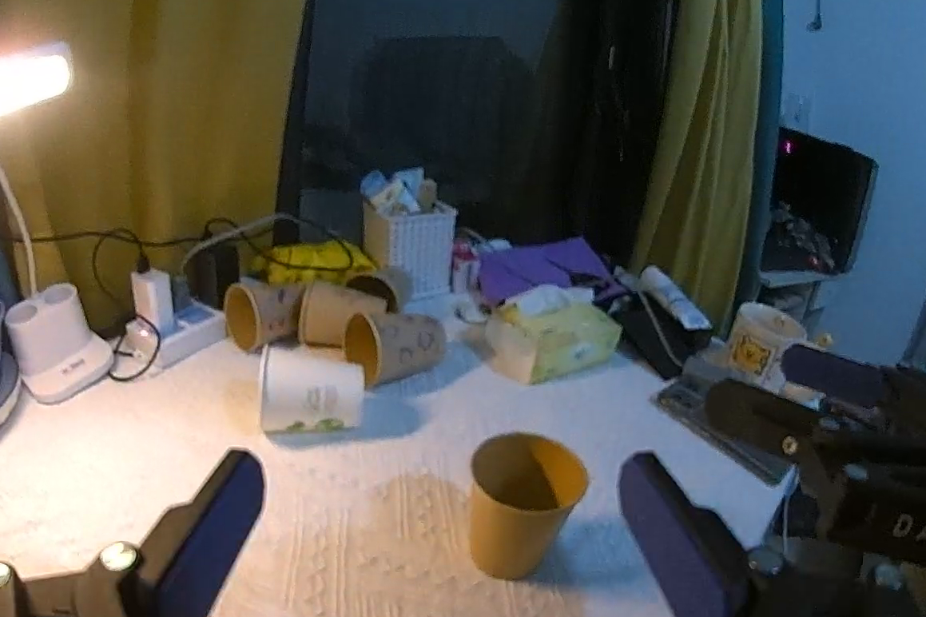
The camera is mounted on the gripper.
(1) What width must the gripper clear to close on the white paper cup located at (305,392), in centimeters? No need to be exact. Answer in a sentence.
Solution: Width-wise, the white paper cup located at (305,392) comes in at 8 centimeters.
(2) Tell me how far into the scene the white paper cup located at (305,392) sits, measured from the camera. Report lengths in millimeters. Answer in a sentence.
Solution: The distance from the camera to the white paper cup located at (305,392) is 365 millimeters.
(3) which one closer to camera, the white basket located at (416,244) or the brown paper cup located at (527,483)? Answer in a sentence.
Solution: Between the white basket located at (416,244) and the brown paper cup located at (527,483), the one closer to the camera is the brown paper cup.
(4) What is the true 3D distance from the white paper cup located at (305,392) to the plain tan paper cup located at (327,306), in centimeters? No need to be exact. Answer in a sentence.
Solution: The straight-line distance between the white paper cup located at (305,392) and the plain tan paper cup located at (327,306) is 14 centimeters.
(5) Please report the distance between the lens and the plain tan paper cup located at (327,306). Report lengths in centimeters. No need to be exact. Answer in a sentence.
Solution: In this image, the depth of the plain tan paper cup located at (327,306) is roughly 49 centimeters.
